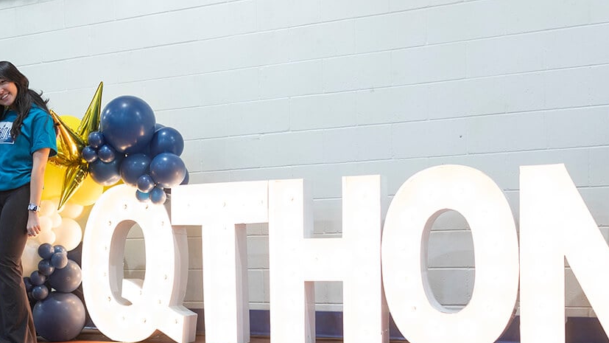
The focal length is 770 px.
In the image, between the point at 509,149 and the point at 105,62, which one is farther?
the point at 105,62

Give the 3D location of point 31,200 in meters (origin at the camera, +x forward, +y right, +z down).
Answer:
(2.94, -1.05, 0.11)

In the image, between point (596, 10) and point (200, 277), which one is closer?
point (596, 10)

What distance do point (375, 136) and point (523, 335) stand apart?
1.15 m

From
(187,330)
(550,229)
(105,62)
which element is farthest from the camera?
(105,62)

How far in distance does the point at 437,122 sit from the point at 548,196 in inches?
28.9

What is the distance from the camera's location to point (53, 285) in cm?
359

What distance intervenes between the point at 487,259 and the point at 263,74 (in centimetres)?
148

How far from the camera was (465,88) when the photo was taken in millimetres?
3475

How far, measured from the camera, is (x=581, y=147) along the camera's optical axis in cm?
328

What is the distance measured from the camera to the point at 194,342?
11.5 ft

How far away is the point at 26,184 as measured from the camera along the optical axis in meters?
2.97

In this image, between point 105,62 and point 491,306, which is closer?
point 491,306

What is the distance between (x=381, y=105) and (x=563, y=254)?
1117mm

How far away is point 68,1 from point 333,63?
1605 millimetres

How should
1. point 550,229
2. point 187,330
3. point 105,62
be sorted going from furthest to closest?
point 105,62, point 187,330, point 550,229

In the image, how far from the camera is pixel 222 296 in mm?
3375

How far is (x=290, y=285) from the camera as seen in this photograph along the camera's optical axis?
3254mm

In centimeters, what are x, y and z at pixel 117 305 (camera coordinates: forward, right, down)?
(350, -86, 61)

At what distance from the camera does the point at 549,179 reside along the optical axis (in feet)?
9.62

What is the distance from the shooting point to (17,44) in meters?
4.38

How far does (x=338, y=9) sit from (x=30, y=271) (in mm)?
1904

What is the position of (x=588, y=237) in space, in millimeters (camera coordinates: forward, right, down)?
(2862, 1034, 240)
